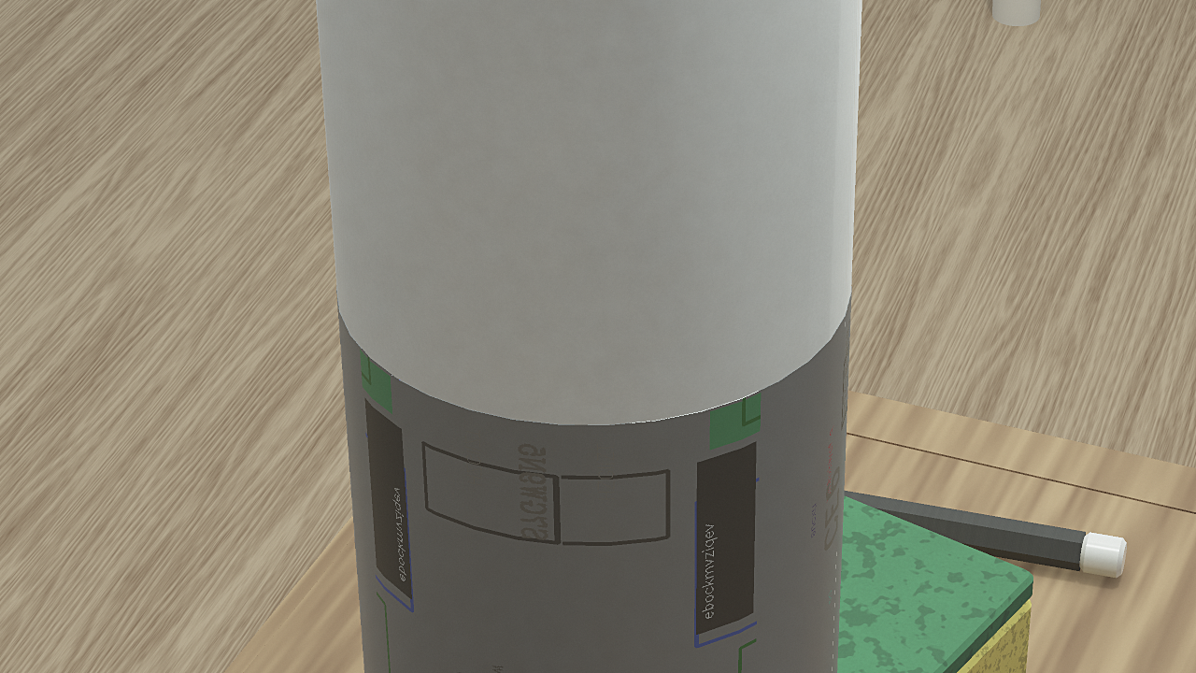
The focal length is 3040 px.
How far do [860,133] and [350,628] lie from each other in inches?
40.57

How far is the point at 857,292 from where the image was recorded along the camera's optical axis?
154.8 centimetres

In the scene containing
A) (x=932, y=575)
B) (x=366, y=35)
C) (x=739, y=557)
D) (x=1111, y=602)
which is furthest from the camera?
(x=1111, y=602)

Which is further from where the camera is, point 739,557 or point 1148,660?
point 1148,660

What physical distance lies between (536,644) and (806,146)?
99 mm

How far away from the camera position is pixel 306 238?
159.8 centimetres

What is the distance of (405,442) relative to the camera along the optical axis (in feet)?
1.647

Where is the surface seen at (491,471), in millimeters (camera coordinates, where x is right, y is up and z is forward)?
(-17, -22, 494)

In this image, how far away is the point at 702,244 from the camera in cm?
47.0

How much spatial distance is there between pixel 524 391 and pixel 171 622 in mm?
875

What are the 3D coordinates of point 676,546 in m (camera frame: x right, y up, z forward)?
(0.013, -0.035, 0.500)

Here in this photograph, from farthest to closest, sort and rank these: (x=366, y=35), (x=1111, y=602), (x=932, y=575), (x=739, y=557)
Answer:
(x=1111, y=602) > (x=932, y=575) > (x=739, y=557) > (x=366, y=35)

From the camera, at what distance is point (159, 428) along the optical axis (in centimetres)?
145.6

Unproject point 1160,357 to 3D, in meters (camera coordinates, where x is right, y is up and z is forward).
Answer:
(0.276, -0.010, 1.494)

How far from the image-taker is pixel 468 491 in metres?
0.498

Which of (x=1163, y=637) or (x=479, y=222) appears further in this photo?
(x=1163, y=637)

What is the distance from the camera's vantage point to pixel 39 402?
1.475 metres

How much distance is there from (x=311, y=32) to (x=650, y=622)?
4.319 feet

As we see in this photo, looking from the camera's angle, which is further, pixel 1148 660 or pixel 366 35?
pixel 1148 660

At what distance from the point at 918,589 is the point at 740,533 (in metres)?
0.144

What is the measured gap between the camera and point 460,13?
0.449 meters

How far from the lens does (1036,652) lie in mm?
678
